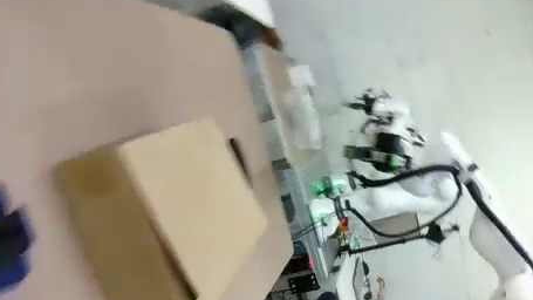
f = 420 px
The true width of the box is 6.8 in.
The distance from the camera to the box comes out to 16.0 in.
